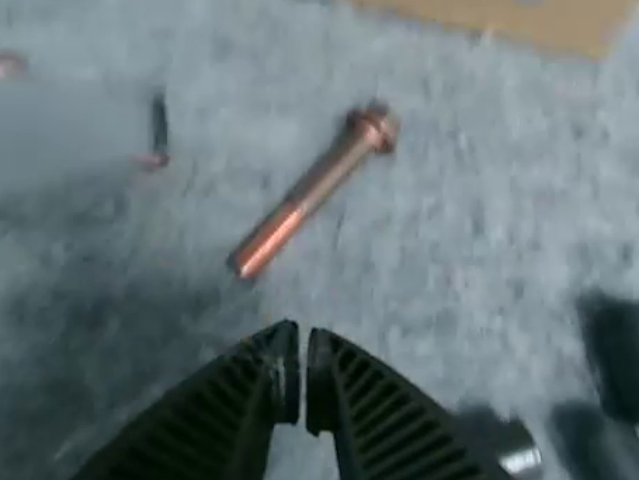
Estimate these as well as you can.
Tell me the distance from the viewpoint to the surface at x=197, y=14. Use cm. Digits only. 25.2
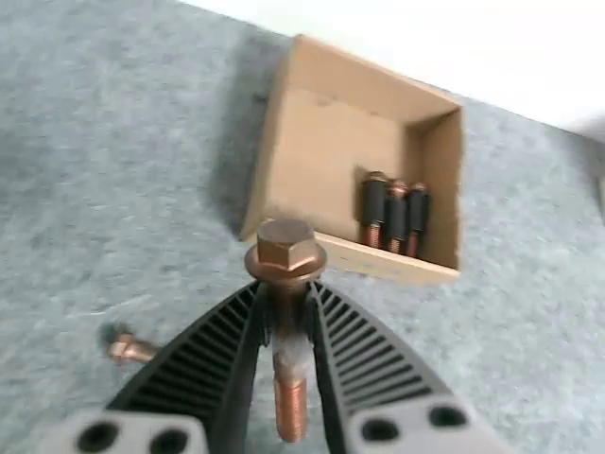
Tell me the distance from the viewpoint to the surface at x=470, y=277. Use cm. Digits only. 37.6
